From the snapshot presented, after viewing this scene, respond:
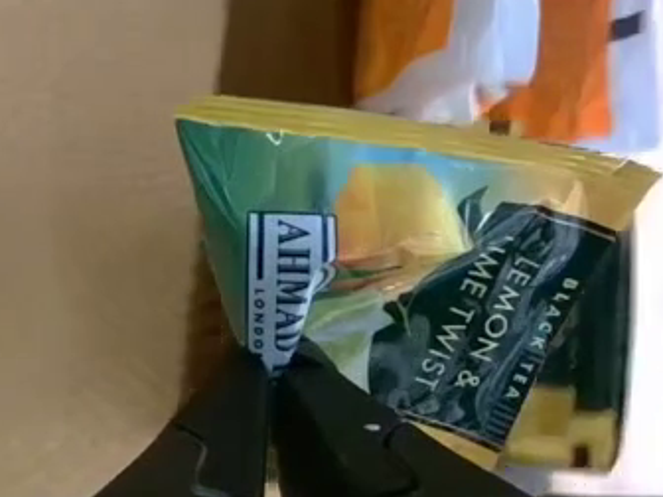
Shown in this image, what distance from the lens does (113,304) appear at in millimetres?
156

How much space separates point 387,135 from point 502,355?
0.05 m

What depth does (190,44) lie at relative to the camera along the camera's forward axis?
0.595 ft

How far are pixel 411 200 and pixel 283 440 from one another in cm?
4.6

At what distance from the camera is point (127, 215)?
0.16 m

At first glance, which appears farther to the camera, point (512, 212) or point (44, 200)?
point (44, 200)

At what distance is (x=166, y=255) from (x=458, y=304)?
83 mm

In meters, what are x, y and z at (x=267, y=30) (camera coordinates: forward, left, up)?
(0.203, 0.021, 0.068)

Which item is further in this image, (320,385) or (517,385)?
(517,385)

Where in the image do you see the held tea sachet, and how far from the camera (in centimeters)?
(437, 290), 11.7 centimeters

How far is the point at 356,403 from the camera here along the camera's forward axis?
8.2 centimetres

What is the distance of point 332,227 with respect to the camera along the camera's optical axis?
4.06 inches

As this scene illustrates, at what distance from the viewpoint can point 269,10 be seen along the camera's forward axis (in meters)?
0.20

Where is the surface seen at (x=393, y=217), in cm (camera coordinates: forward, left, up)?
(11.1, -1.0, 0.5)

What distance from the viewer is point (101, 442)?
149 millimetres

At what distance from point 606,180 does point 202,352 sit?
104 mm

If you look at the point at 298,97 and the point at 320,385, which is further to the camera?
the point at 298,97

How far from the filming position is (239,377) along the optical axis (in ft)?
0.28
